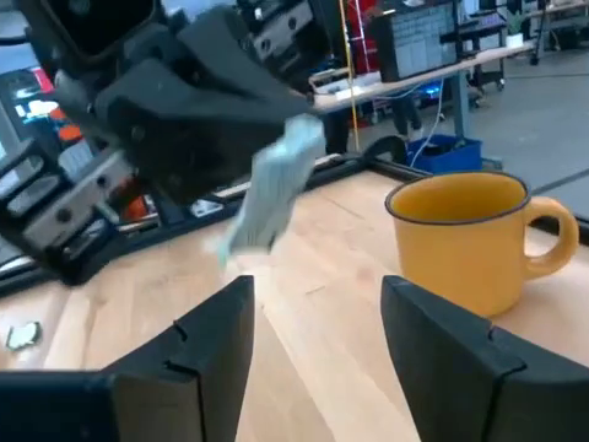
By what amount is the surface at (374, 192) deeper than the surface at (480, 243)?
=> 347 millimetres.
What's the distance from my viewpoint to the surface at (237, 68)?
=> 145 millimetres.
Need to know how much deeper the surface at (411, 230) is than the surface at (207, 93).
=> 179 millimetres.
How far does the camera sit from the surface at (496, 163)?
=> 2784 millimetres.
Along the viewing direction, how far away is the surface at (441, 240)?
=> 304 millimetres.
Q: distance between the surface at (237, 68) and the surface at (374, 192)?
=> 521 millimetres.
